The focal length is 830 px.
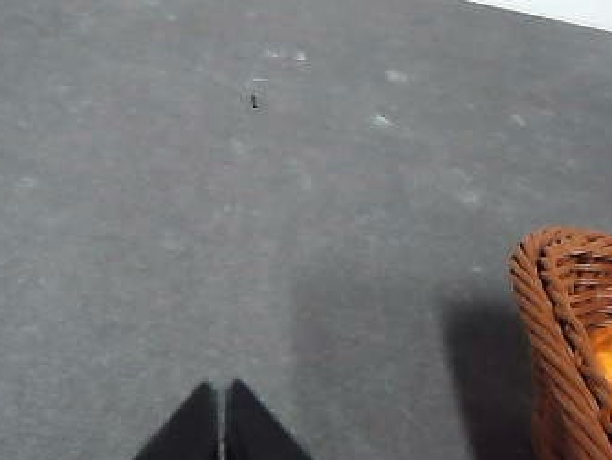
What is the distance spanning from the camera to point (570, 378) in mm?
242

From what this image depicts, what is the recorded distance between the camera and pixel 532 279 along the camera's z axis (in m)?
0.28

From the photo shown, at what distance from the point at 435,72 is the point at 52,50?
0.876 ft

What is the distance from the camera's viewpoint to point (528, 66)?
2.137ft

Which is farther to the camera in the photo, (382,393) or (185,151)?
(185,151)

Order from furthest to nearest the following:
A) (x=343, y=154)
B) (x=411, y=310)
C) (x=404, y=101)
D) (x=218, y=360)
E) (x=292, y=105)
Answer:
(x=404, y=101) → (x=292, y=105) → (x=343, y=154) → (x=411, y=310) → (x=218, y=360)

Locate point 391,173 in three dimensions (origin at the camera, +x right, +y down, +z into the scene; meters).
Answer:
(0.046, -0.031, 0.458)

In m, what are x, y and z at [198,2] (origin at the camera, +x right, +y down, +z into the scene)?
(-0.078, -0.166, 0.598)

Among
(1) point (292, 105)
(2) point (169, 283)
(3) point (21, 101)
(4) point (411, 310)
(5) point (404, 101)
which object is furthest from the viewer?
(5) point (404, 101)

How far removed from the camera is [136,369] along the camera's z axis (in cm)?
29.1

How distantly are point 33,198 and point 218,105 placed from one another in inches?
5.78

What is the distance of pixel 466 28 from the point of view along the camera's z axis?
2.280 feet

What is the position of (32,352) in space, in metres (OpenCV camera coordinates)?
(-0.095, 0.043, 0.284)

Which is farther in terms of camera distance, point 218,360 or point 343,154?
point 343,154

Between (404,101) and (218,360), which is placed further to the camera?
(404,101)

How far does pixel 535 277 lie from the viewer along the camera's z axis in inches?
11.01

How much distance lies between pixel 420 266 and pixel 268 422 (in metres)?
0.28

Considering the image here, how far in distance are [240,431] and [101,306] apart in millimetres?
214

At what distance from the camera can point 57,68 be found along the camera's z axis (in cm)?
45.8

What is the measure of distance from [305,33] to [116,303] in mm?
334

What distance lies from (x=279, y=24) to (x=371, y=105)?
0.399 feet

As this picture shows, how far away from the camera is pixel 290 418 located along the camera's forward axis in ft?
0.96

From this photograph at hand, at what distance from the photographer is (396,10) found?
2.263 feet
